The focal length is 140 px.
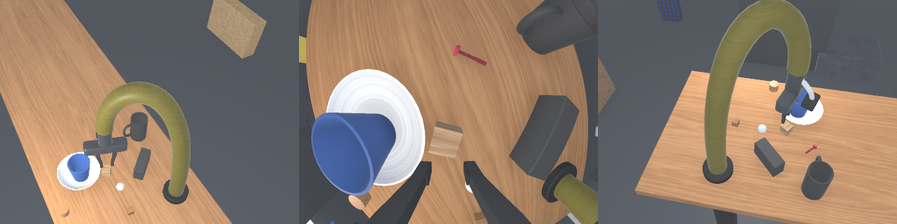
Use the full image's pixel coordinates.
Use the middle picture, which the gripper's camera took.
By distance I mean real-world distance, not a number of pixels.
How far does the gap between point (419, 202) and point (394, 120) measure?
0.140 m

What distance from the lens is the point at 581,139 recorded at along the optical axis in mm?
179

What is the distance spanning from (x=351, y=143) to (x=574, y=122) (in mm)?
277

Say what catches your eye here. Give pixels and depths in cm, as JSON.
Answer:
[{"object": "cylinder", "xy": [359, 201], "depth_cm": 15.5}, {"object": "bowl", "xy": [391, 106], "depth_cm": 16.2}, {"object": "mug", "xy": [559, 25], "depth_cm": 8.7}, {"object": "bolt", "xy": [470, 56], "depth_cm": 15.1}, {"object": "cup", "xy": [347, 150], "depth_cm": 12.5}, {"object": "block", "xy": [545, 135], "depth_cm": 12.5}]

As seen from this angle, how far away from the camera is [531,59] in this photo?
0.528 feet

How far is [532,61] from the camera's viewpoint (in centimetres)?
16.1

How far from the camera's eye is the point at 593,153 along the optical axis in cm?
117.5

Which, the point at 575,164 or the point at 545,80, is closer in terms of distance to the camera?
the point at 545,80

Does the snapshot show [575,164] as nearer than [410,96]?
No

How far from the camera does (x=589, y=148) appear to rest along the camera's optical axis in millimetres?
1157

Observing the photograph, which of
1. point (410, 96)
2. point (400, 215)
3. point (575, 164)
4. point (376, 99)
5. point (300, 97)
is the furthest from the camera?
point (300, 97)

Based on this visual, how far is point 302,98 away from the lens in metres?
0.799

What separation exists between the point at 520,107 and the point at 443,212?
0.686 ft

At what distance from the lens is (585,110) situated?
172 mm

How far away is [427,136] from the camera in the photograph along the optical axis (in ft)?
0.563

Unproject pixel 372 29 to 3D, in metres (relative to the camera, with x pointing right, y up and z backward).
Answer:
(-0.112, 0.121, -0.152)

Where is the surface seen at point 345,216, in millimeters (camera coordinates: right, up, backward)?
(-1636, -1664, -1234)

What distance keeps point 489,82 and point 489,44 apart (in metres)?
0.052
